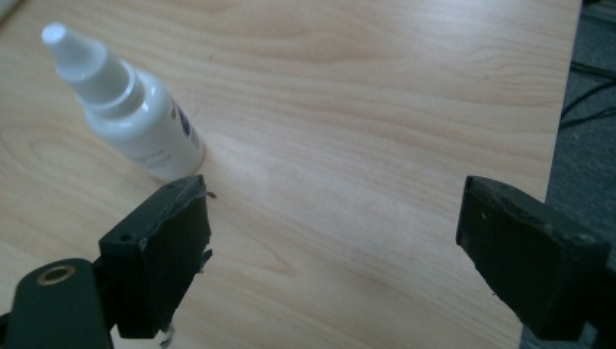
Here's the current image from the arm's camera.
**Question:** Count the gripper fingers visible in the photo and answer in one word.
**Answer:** Two

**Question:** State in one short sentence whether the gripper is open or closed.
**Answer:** The gripper is open.

**Question:** So is the spot at 363,277 further from the camera than 20cm, would you say?
**Answer:** No.

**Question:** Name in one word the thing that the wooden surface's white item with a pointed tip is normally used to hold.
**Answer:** Liquid

